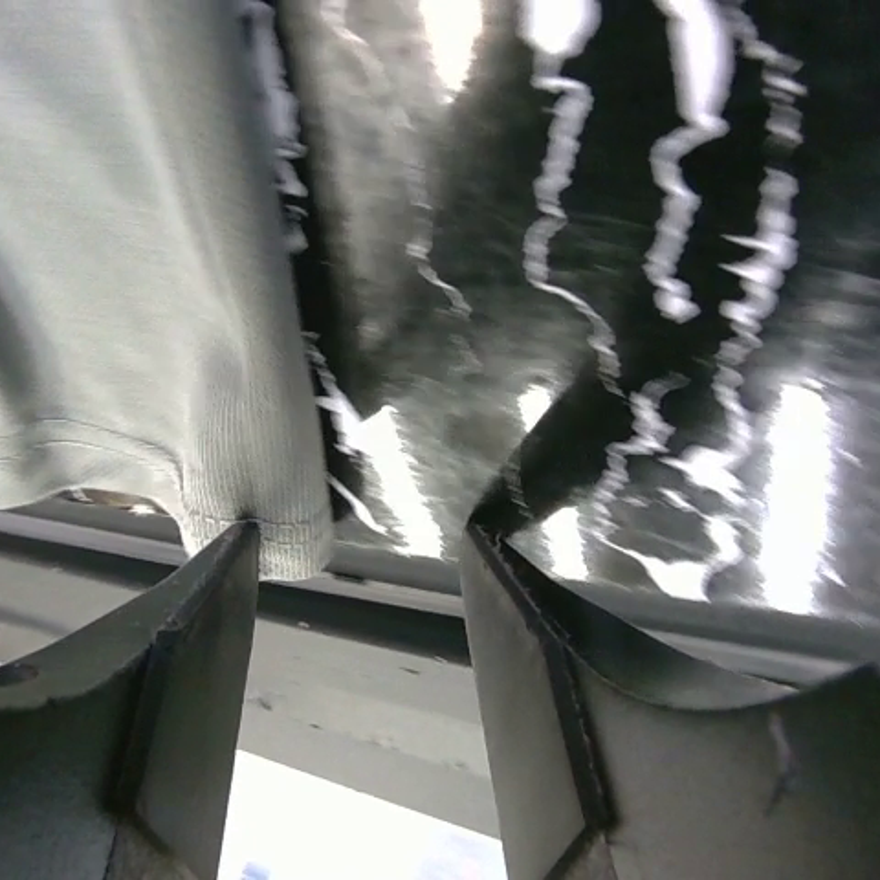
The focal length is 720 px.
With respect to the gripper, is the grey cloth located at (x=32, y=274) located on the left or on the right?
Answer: left
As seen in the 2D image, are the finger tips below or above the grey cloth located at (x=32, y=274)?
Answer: below
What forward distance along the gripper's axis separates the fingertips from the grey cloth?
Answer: 1.5 in
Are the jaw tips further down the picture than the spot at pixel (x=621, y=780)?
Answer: no
